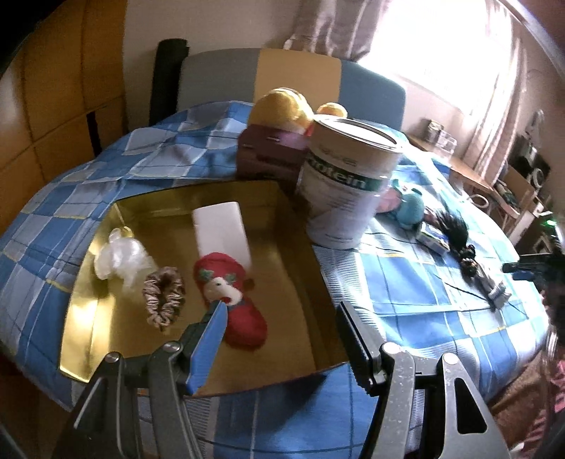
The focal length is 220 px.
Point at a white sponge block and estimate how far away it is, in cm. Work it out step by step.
Position in the image: (218, 224)
Endpoints: (197, 246), (246, 237)
Apparent size = √((246 - 197)² + (246 - 237)²) = 50 px
Physical size ≈ 5.9 cm
Distance from the camera = focal length · physical size / apparent size = 220 · 5.9 / 50 = 26.0 cm
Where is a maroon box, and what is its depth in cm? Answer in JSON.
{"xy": [271, 153], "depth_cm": 29.2}
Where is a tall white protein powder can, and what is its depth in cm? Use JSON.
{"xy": [352, 158], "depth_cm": 21.7}
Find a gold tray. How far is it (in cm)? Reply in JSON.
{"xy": [105, 319], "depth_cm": 18.8}
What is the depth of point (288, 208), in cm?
28.3
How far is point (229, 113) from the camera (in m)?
0.589
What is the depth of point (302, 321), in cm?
22.7
